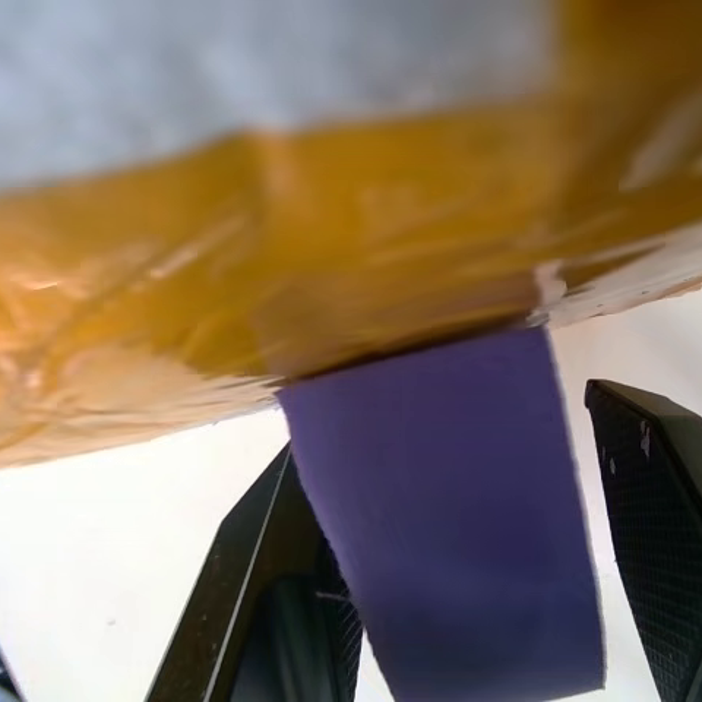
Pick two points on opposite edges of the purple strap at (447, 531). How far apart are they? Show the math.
Real size: about 2.8 cm
Edge pixels: (336, 556), (582, 503)
Size in the image = sqrt((582 - 336)^2 + (556 - 503)^2) = 252 px
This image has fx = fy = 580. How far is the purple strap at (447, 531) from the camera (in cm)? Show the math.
Depth = focal length * real size / size in the image = 580 * 2.8 / 252 = 6.4 cm
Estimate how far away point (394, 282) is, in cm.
5.3
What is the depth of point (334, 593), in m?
0.067
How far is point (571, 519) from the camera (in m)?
0.064
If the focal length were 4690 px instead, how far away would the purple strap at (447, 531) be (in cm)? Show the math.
Depth = focal length * real size / size in the image = 4690 * 2.8 / 252 = 52.1 cm
